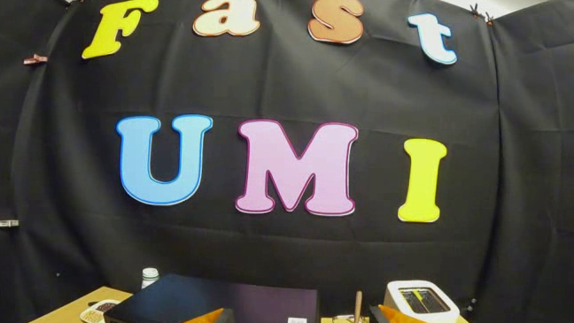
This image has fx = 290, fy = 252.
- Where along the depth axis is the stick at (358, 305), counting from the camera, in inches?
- Approx. 22.3 in.
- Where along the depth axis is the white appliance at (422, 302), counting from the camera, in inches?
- Approx. 19.0 in.
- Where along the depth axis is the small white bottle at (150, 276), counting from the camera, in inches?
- Approx. 21.8 in.
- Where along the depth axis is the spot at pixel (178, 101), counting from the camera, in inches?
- Approx. 35.4 in.
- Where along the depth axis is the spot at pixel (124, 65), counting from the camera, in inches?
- Approx. 35.6 in.
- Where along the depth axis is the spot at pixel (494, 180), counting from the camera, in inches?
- Approx. 36.1 in.
